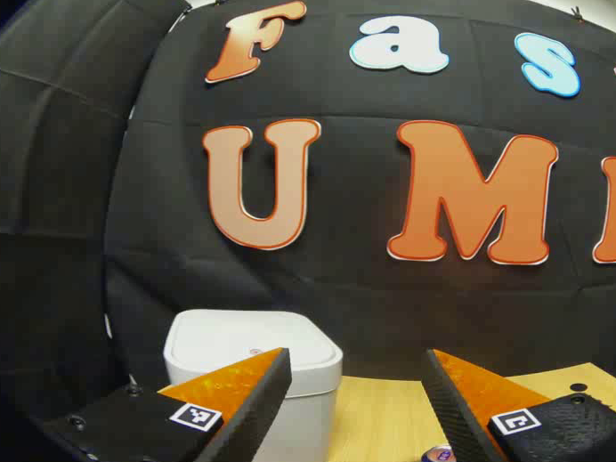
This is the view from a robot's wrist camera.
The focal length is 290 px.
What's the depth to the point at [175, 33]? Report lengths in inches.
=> Seen from the camera, the point at [175, 33] lies at a depth of 27.1 in.
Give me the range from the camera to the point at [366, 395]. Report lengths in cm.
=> The point at [366, 395] sits 55.7 cm from the camera.
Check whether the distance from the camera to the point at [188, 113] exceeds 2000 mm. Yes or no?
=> no
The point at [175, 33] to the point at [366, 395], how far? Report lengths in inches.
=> Straight-line distance, the point at [175, 33] to the point at [366, 395]: 53.6 in.
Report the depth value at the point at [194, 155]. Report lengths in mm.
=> The range from the camera to the point at [194, 155] is 702 mm.
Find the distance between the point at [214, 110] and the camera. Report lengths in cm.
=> From where the picture was taken, the point at [214, 110] is about 67.9 cm away.
